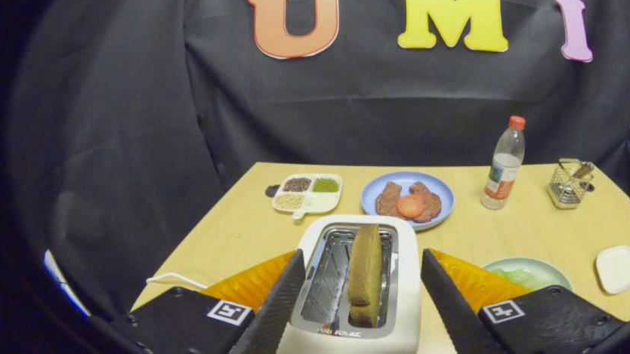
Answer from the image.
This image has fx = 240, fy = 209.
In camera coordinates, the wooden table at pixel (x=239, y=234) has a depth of 512 millimetres.
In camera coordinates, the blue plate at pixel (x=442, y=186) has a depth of 526 millimetres.
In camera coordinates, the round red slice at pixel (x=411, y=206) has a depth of 482 millimetres.
